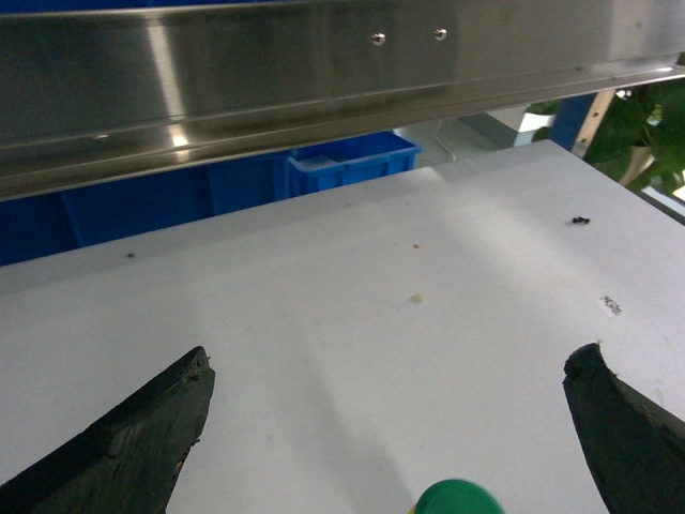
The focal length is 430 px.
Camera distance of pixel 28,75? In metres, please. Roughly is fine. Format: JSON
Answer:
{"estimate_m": 0.23}
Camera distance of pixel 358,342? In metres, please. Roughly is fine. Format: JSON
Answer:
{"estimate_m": 0.31}
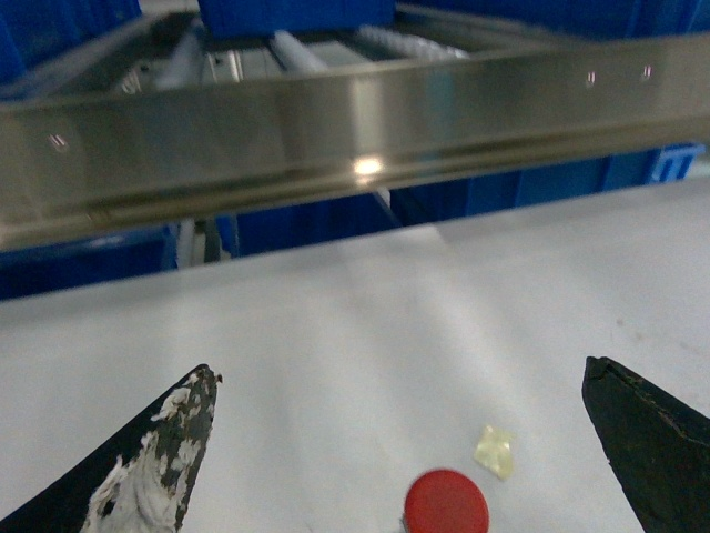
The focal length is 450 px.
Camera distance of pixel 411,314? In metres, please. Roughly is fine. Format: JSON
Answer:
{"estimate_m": 0.39}
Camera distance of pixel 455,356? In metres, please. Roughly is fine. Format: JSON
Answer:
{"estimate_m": 0.36}
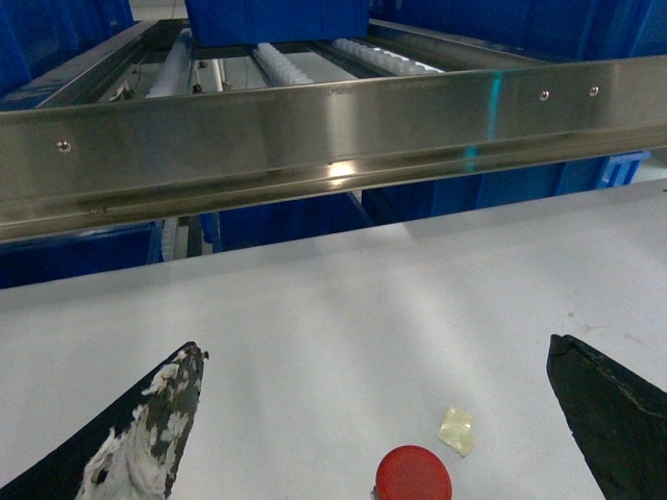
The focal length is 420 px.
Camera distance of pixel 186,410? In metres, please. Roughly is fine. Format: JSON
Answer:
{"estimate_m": 0.09}
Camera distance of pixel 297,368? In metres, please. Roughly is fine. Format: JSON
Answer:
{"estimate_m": 0.35}
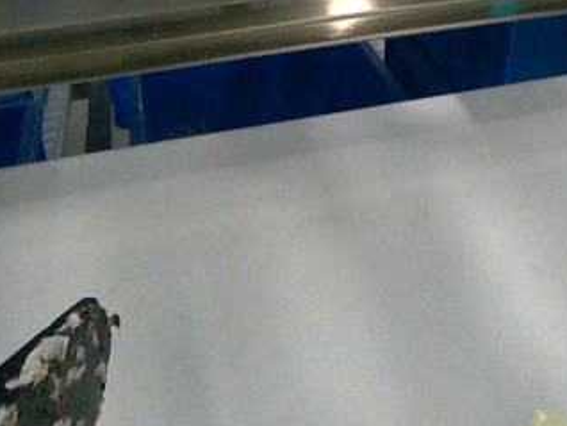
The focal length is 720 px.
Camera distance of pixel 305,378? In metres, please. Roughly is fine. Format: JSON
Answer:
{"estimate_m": 0.34}
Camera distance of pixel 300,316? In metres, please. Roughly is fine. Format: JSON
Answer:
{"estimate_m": 0.36}
